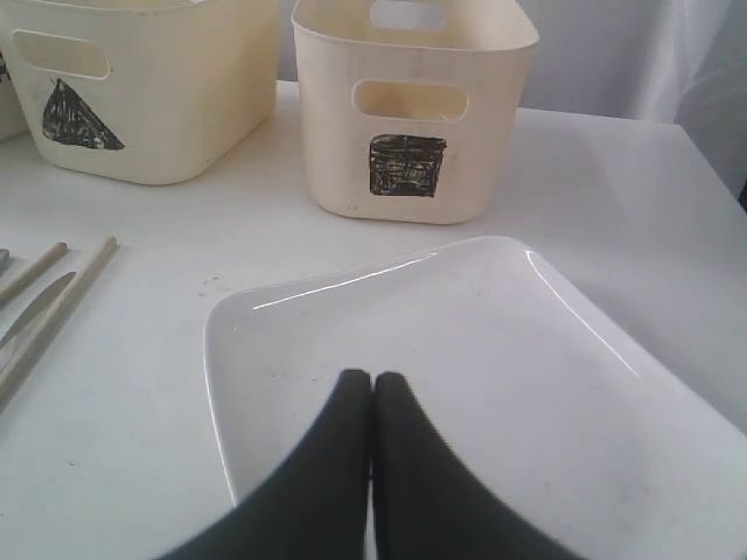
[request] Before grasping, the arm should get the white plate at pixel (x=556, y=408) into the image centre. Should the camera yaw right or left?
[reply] Right.
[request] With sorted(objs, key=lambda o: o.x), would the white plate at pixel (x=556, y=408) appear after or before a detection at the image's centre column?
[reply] After.
